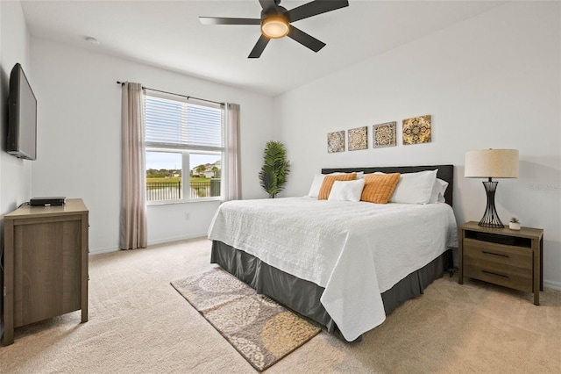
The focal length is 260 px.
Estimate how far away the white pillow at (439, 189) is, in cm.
301.2
